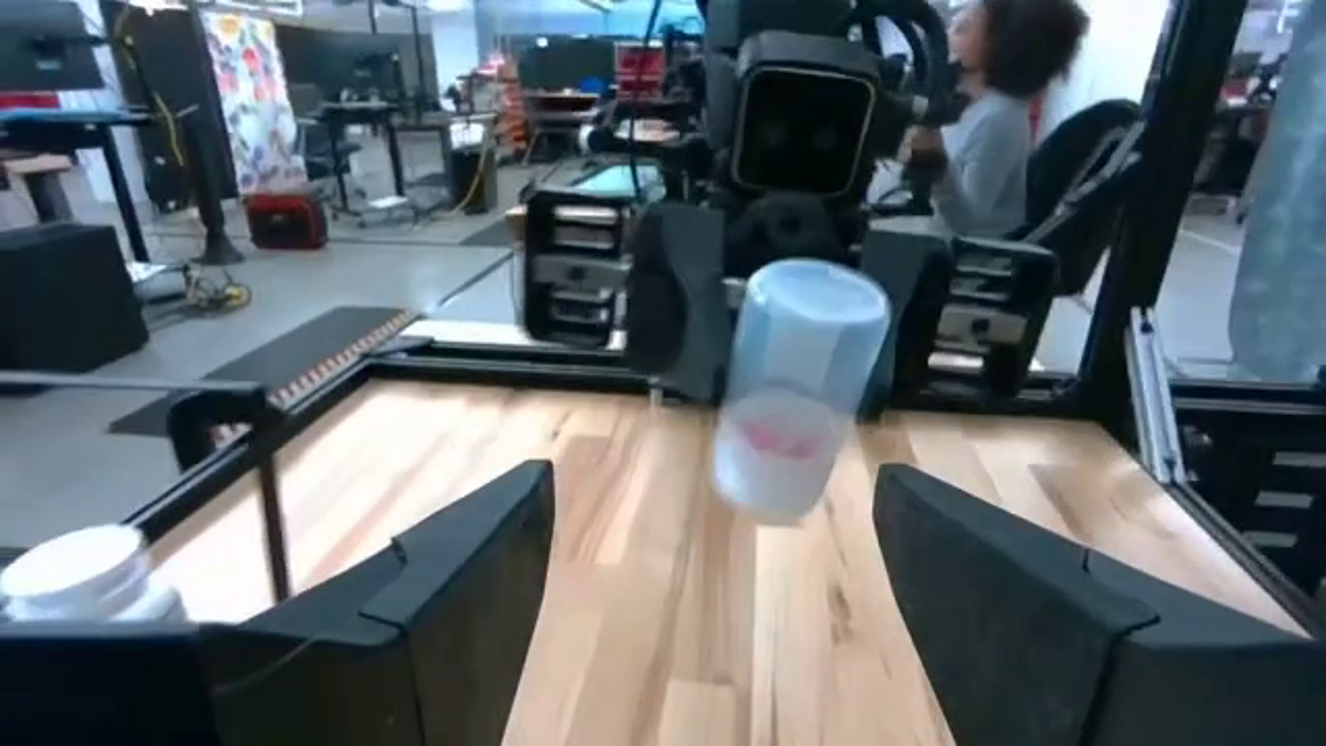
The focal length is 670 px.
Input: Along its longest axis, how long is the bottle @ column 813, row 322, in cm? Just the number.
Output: 7.0
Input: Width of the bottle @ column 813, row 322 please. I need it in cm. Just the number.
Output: 3.3
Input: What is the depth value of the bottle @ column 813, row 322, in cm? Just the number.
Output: 15.3
